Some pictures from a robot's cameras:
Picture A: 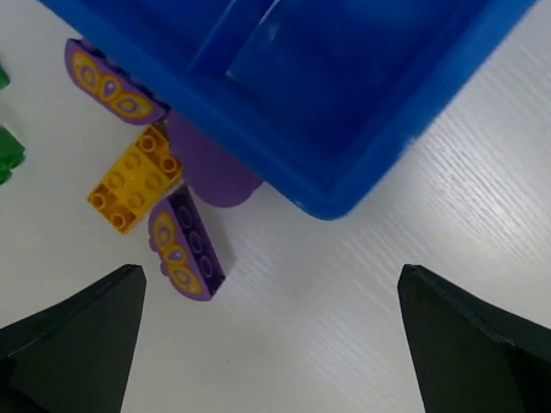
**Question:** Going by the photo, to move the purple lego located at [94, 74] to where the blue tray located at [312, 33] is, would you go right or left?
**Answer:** Right

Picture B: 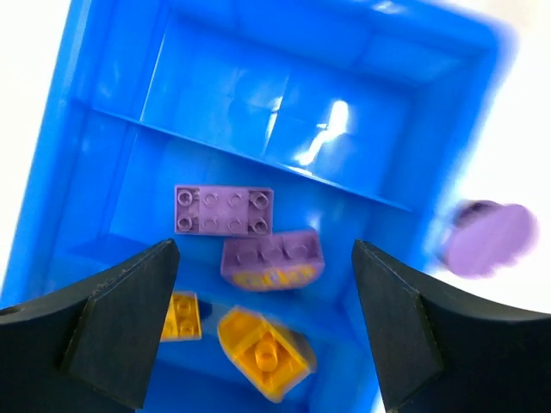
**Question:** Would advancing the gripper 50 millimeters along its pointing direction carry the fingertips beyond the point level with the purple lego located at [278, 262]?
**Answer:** Yep

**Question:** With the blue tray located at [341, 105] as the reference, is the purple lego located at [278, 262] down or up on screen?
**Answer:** Down

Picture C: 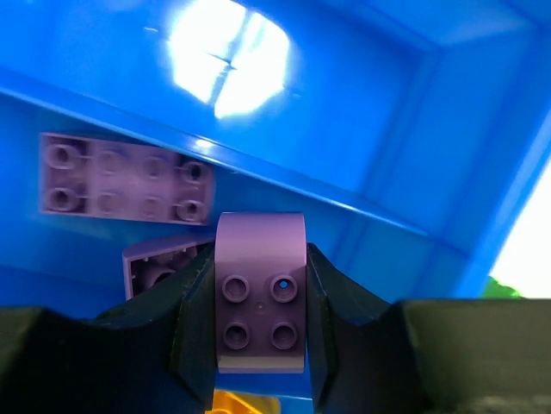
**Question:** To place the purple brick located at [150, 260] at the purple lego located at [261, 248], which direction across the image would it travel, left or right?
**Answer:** Right

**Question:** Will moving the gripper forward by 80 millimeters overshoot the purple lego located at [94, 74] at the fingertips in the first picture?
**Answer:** Nope

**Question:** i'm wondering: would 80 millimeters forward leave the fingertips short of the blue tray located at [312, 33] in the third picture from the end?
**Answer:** Yep

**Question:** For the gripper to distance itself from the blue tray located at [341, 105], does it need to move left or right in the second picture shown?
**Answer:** Left

